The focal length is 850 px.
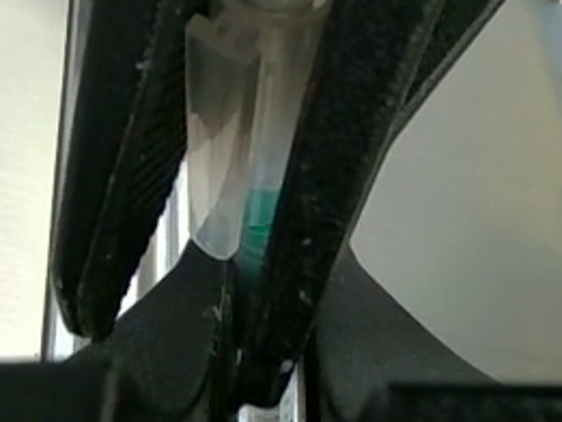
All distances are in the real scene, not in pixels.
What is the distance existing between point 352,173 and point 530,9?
0.785m

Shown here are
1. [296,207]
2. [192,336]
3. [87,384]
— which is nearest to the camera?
[87,384]

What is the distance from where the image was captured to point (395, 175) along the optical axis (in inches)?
21.75

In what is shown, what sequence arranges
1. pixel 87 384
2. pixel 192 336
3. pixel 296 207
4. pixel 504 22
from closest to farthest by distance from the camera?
pixel 87 384 → pixel 296 207 → pixel 192 336 → pixel 504 22

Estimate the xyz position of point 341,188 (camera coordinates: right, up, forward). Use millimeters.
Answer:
(5, 2, 66)

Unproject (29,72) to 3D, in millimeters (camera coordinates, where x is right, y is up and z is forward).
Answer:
(-126, 70, 417)

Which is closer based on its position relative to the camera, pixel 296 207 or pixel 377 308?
pixel 296 207

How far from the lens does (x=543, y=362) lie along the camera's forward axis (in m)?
0.562

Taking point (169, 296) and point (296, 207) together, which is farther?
point (169, 296)

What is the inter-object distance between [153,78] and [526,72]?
2.316 feet

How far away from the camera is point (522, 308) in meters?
0.574

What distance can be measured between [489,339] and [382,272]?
8.9 centimetres

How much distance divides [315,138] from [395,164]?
1.644 ft

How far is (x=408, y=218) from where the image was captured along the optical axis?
1.779 feet

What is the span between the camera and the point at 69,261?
0.240 ft

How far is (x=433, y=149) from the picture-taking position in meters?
0.592

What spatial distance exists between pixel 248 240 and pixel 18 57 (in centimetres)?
35.8

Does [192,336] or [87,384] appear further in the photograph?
[192,336]

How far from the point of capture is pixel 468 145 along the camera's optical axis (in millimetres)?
621

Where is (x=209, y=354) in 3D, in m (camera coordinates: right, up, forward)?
(-0.007, -0.014, 0.084)

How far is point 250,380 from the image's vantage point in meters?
0.076

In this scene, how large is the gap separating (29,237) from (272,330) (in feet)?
1.059

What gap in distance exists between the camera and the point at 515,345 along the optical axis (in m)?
0.553
